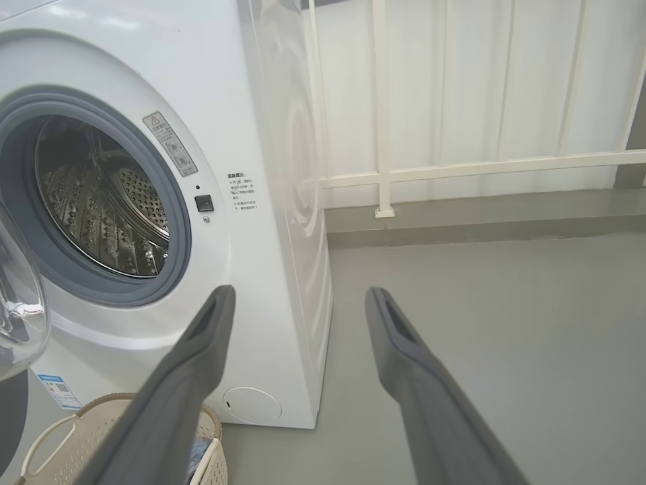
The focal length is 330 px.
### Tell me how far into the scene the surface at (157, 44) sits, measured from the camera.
Around 342 millimetres.

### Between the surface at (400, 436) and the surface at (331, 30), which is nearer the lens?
It looks like the surface at (400, 436) is nearer.

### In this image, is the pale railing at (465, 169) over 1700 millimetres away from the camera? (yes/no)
no

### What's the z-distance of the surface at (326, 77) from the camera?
1169 millimetres or so.

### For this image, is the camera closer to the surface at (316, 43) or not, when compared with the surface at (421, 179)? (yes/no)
yes

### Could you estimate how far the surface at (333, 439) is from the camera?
Its depth is about 588 millimetres.

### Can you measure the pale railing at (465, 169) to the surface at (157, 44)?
Straight line: 1109 millimetres.

